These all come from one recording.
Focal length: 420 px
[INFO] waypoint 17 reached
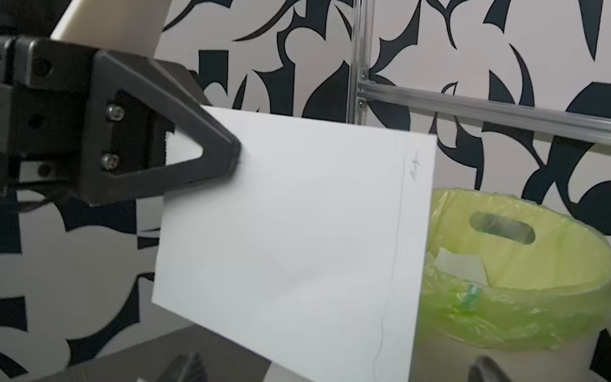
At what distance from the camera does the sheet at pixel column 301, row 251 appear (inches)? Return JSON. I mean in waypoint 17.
{"result_in": 6.6}

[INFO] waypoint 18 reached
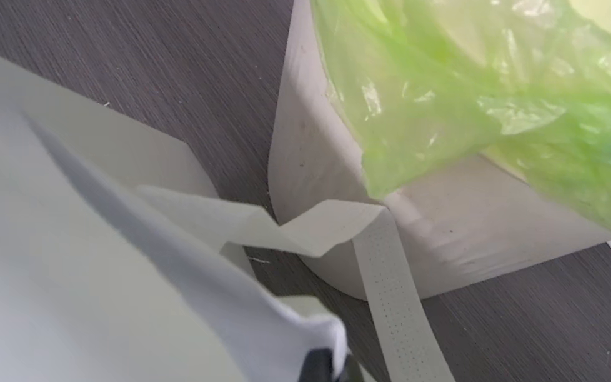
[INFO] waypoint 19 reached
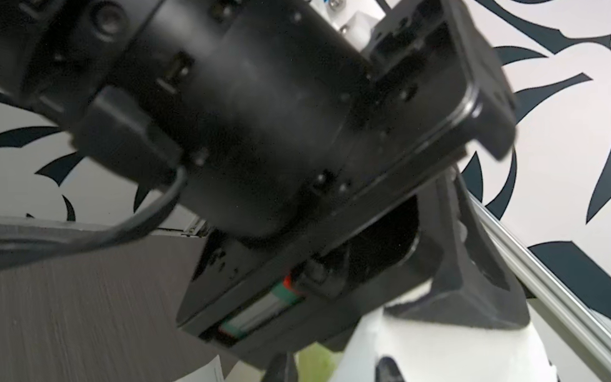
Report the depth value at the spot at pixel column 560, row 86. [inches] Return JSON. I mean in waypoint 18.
{"result_in": 3.6}

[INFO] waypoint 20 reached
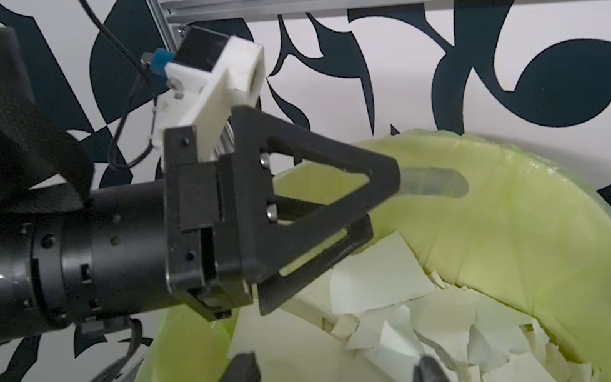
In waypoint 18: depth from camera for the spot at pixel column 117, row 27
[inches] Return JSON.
{"result_in": 16.7}

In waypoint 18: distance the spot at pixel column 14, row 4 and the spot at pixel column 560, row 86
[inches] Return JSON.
{"result_in": 19.2}

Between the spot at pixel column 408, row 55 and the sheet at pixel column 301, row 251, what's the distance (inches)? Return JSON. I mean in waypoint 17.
{"result_in": 29.3}

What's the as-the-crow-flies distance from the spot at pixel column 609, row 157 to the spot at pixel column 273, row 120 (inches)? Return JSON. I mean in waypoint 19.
{"result_in": 22.2}

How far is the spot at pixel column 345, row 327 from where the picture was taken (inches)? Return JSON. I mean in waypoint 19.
{"result_in": 3.9}

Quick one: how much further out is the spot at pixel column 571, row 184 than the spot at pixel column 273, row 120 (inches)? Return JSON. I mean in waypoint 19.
{"result_in": 17.1}

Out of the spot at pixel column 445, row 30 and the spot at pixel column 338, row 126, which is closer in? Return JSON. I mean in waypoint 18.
{"result": "spot at pixel column 445, row 30"}

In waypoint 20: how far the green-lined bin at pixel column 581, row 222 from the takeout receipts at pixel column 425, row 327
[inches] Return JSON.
{"result_in": 5.5}

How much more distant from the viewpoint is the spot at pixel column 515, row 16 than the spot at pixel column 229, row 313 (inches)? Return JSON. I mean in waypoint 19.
{"result_in": 18.5}

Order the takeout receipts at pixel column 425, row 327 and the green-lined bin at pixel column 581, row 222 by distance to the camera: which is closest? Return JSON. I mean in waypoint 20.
{"result": "green-lined bin"}

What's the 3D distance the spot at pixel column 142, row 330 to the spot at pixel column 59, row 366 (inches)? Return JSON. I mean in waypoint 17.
{"result_in": 5.1}

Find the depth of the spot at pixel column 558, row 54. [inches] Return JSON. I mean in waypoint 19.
{"result_in": 21.2}

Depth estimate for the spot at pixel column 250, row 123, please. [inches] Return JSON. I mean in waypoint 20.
{"result_in": 6.7}

